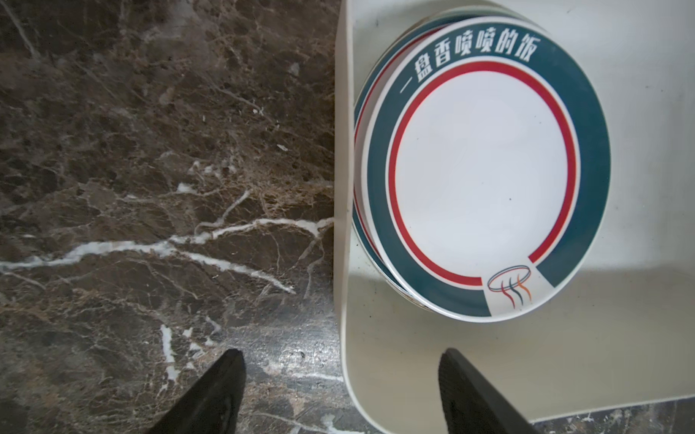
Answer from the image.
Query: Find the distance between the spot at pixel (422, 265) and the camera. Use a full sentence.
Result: The spot at pixel (422, 265) lies at roughly 6.7in from the camera.
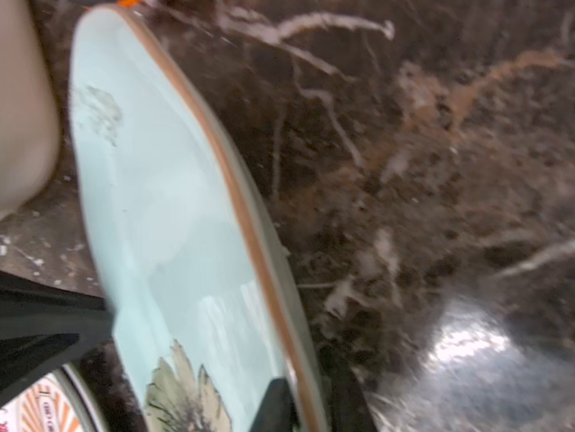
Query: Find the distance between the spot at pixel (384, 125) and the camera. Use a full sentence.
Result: The spot at pixel (384, 125) lies at roughly 5.2in from the camera.
